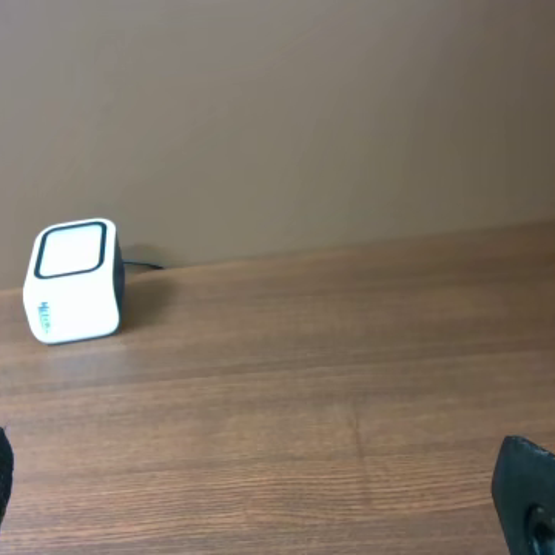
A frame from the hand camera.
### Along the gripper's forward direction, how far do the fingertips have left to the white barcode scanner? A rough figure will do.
Roughly 37 centimeters.

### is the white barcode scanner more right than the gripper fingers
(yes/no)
No.

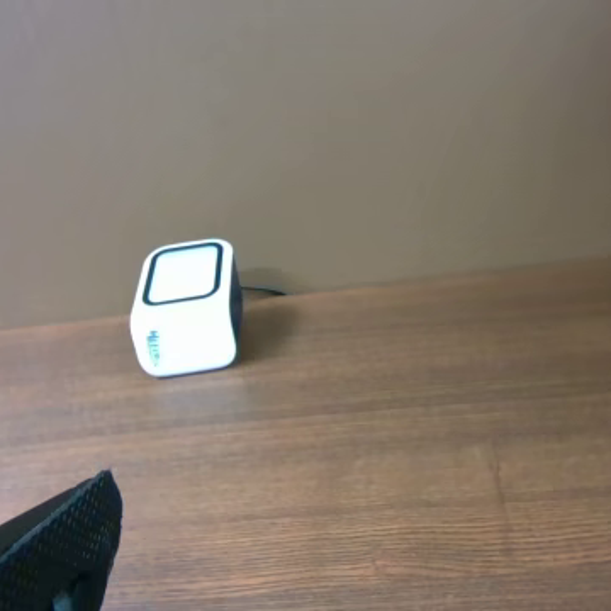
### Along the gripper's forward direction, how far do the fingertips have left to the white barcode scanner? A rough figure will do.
Roughly 38 centimeters.

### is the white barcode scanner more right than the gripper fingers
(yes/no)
No.

